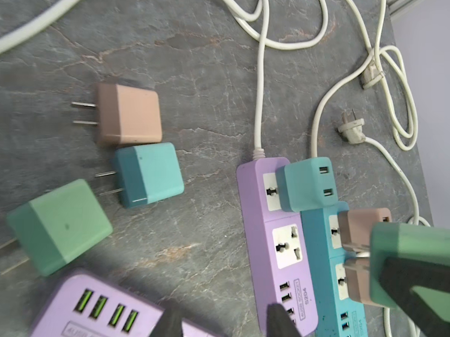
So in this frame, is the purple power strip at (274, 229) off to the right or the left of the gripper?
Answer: right
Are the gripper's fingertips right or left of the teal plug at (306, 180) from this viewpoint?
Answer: left
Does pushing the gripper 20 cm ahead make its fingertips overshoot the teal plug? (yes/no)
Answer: Yes.
